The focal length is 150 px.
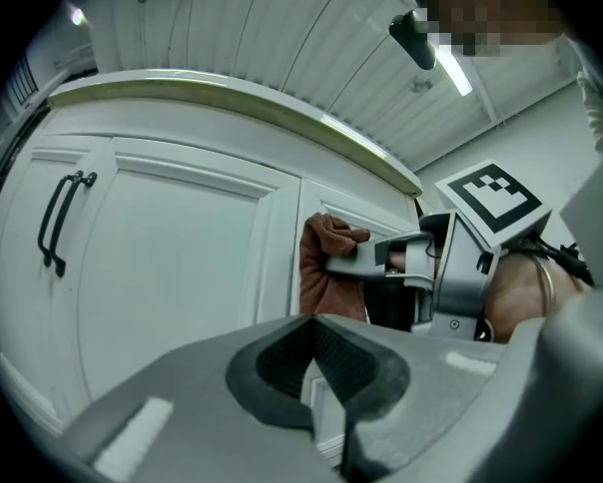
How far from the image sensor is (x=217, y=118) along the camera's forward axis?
6.65 inches

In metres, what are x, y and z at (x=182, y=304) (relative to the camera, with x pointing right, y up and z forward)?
(-0.114, -0.061, 0.118)

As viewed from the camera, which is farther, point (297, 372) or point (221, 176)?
point (221, 176)

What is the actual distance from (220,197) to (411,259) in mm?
193

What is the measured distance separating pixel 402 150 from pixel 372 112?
0.956 metres

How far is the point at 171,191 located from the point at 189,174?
28mm

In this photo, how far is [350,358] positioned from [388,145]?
3.050 m

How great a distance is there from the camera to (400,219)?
0.297 m

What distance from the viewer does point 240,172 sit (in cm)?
16.7

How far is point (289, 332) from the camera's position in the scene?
0.082 meters

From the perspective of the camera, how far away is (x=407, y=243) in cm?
9.5

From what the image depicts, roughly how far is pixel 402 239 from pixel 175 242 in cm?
20.3

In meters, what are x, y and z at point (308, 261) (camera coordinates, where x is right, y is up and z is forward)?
(0.007, -0.020, 0.144)

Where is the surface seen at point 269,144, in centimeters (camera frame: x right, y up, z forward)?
(-4.9, 14.3, 19.6)

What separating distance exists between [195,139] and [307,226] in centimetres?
18.8

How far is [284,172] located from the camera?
0.198 metres

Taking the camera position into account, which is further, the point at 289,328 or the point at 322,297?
the point at 322,297

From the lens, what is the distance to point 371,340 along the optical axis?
0.213 feet

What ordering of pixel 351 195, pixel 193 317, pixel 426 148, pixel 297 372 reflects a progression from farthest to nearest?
pixel 426 148, pixel 351 195, pixel 193 317, pixel 297 372

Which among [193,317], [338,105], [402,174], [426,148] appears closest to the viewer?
[193,317]

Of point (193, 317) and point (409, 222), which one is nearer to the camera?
point (193, 317)

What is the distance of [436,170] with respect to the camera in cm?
193.1

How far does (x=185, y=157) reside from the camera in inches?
5.57
